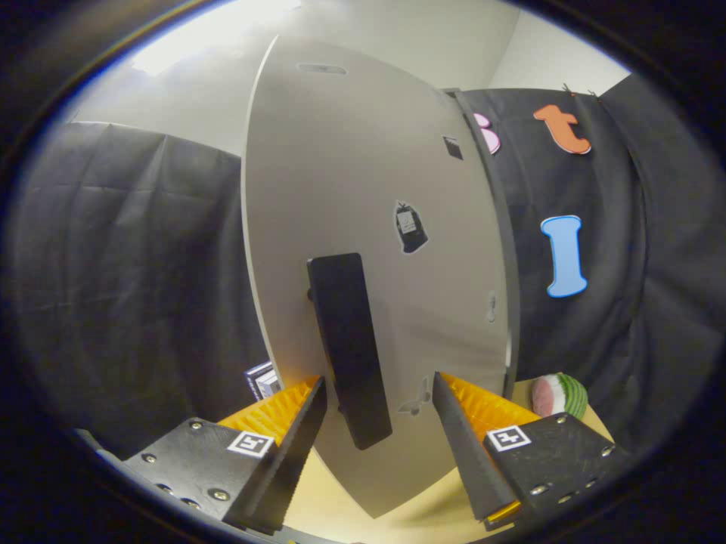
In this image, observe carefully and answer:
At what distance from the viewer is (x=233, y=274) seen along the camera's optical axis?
3.155 feet

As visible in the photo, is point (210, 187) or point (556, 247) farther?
point (210, 187)

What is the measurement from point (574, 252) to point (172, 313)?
54.41 inches

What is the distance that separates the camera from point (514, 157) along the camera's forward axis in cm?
63.2

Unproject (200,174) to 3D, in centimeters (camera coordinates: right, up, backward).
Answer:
(-68.5, 46.8, -79.1)

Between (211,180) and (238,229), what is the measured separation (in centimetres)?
29.6

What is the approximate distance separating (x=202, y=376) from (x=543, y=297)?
1266 mm

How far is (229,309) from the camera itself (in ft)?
2.990

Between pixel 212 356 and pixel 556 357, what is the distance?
129.5cm

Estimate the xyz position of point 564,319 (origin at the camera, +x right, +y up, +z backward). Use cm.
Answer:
(68.1, -18.0, -62.2)

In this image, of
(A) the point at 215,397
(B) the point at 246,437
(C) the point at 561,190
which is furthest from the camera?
(A) the point at 215,397

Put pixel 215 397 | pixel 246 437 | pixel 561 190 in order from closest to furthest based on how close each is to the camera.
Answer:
pixel 246 437, pixel 561 190, pixel 215 397

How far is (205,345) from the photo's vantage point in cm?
77.2

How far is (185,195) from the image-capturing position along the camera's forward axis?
28.92 inches

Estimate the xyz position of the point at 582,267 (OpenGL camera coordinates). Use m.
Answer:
(0.711, 0.026, -0.572)

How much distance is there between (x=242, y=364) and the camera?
89.3cm

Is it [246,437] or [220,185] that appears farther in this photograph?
[220,185]

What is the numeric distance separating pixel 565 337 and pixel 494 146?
805 mm

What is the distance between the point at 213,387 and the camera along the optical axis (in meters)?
0.741

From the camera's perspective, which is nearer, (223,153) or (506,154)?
(506,154)

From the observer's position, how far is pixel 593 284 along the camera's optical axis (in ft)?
1.820

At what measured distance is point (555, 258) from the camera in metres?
0.621

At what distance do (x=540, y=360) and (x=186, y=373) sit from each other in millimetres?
1300
